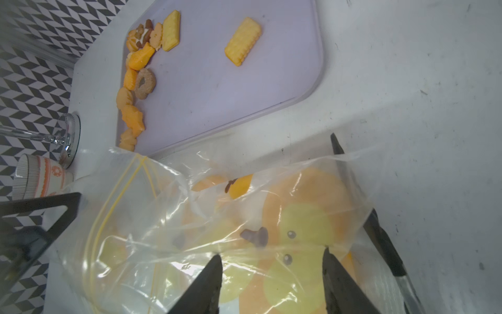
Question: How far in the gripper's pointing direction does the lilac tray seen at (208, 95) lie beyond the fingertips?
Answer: About 7.2 inches.

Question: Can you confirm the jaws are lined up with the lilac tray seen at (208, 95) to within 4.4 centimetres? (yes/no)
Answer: No

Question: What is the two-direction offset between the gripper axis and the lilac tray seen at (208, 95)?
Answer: Left: 2.7 inches, up: 2.2 inches.

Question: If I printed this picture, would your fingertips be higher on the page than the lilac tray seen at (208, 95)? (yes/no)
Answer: No.

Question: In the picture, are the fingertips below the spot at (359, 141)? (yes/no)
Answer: Yes.

